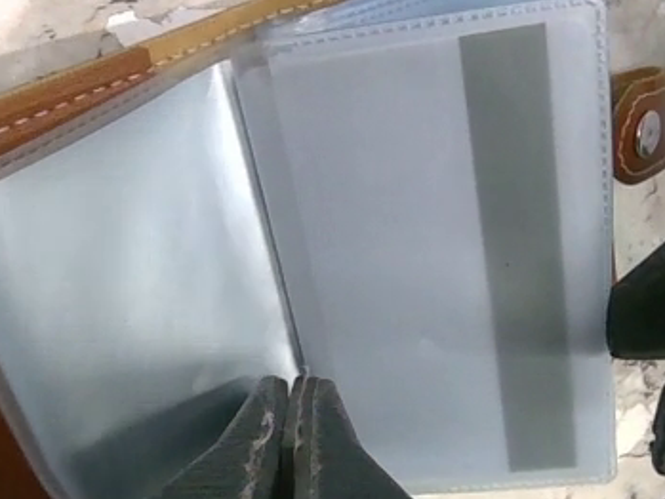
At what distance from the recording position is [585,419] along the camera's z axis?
0.503 ft

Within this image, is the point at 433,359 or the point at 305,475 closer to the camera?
the point at 305,475

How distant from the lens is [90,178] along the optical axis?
0.378 feet

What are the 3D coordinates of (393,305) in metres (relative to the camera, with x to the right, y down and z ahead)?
(0.011, 0.010, 0.145)

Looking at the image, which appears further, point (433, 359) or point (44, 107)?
point (433, 359)

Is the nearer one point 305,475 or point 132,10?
point 305,475

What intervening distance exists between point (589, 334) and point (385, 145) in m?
0.050

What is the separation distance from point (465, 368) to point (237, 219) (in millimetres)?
50

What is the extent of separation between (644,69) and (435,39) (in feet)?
0.292

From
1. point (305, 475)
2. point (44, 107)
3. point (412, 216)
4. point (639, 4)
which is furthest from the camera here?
point (639, 4)

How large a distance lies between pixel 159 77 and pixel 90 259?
0.097ft

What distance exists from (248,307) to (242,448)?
3.9 cm

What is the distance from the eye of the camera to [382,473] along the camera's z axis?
0.096 m

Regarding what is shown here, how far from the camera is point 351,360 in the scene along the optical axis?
0.495ft

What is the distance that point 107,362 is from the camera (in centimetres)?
12.0

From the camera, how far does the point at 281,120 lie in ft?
0.438

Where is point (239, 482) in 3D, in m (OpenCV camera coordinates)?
(-0.011, 0.027, 0.092)

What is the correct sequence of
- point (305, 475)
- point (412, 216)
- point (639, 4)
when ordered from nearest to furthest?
1. point (305, 475)
2. point (412, 216)
3. point (639, 4)

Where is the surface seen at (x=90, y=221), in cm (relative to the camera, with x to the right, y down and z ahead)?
(-3.4, -0.4, 11.6)

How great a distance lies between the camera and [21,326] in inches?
4.30

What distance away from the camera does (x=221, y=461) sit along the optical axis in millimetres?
100

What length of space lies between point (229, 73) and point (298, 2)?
0.019 m

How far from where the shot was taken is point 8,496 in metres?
0.122
